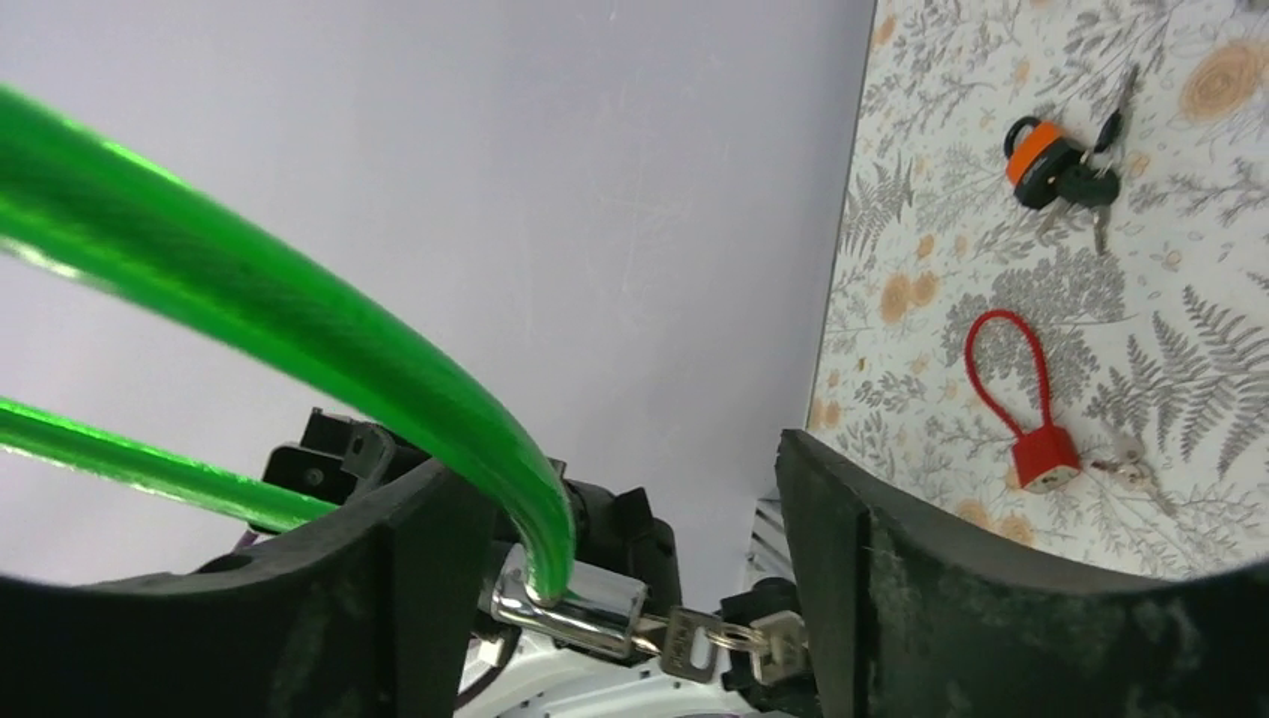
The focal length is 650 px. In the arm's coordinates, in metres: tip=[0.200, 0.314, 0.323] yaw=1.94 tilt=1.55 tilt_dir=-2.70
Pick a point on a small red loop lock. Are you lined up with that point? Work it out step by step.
Small red loop lock: at (1046, 456)
Going straight down, the gripper lands: right of the image
Offset right in the image ≈ -0.146 m
Offset up in the image ≈ 0.110 m
Image right, in the arm's axes = (cos(yaw), sin(yaw)) = (cos(1.94), sin(1.94)) = (-0.361, 0.933)
Image up, in the arm's axes = (-sin(yaw), cos(yaw)) = (-0.933, -0.361)
Move = offset right · image right + offset up · image up = -0.146 · (-0.361, 0.933) + 0.110 · (-0.933, -0.361) = (-0.050, -0.176) m
New position = tip + move = (0.200, 0.314) + (-0.050, -0.176) = (0.150, 0.138) m
Distance to move = √((-0.050)² + (-0.176)²) = 0.183 m
Lined up (within 0.02 m)? 0.183 ≥ 0.02, so no
